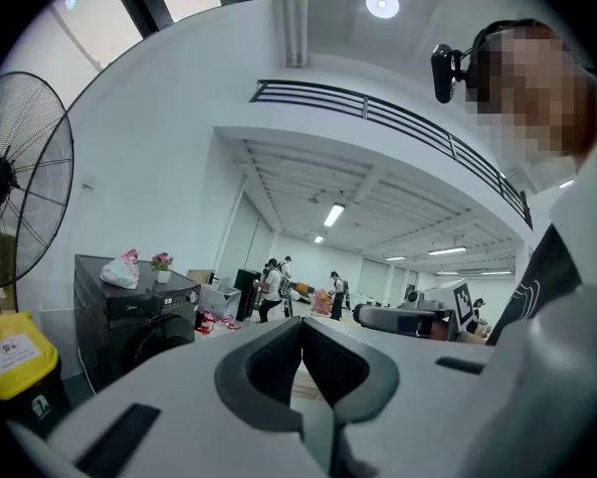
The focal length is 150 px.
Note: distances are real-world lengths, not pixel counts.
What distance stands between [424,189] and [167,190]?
3192mm

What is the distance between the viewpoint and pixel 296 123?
4.519 feet

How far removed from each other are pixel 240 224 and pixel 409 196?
3.283 m

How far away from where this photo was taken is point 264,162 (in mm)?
2416

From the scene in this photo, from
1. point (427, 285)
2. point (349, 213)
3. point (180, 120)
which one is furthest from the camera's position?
point (427, 285)

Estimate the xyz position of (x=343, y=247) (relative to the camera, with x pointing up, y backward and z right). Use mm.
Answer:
(-295, -5505, 1663)

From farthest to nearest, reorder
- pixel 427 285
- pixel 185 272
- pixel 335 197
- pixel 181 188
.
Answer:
pixel 427 285, pixel 335 197, pixel 185 272, pixel 181 188

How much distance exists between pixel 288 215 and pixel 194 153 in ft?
11.456

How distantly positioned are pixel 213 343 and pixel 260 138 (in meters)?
1.981

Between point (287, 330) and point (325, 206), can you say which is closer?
point (287, 330)

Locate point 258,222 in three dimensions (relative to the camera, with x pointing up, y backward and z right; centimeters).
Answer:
(46.8, -427.2, -114.1)

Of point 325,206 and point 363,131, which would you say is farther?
point 325,206

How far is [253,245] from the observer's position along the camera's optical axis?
4254 millimetres

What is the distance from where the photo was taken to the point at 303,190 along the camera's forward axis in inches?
121.24

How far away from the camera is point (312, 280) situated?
544.2 cm

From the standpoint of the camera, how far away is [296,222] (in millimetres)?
5041

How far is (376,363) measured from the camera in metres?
0.049

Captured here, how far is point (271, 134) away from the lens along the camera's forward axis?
1.476 meters

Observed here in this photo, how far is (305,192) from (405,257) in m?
4.452

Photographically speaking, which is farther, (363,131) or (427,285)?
(427,285)

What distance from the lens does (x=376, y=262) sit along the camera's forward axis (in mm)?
5370

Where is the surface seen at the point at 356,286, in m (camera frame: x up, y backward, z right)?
(-1.762, -5.323, 2.163)

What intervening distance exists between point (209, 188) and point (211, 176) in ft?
0.519
